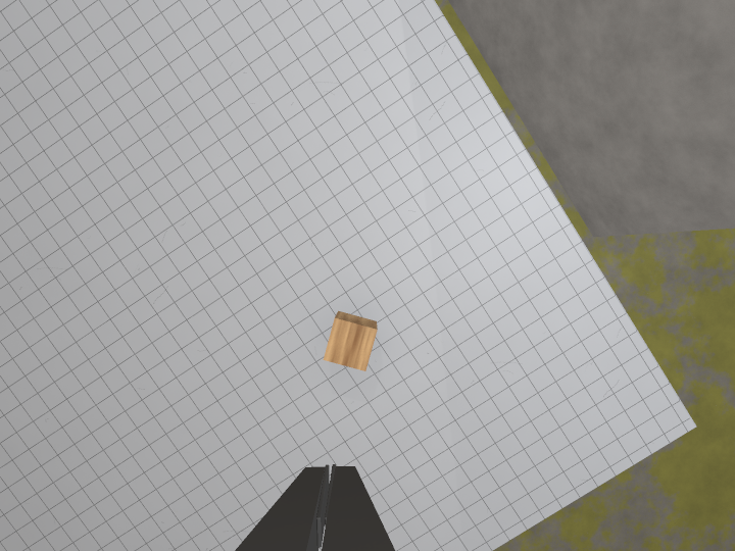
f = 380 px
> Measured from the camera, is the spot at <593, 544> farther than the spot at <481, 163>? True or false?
true
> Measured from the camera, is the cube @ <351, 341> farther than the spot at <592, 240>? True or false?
false
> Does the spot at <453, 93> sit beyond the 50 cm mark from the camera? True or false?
false
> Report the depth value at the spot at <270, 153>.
around 27.9 cm
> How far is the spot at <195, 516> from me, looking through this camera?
around 29.8 cm
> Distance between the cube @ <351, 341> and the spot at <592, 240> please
around 85.1 cm
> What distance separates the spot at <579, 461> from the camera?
around 29.4 cm
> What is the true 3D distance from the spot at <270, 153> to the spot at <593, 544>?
around 120.0 cm
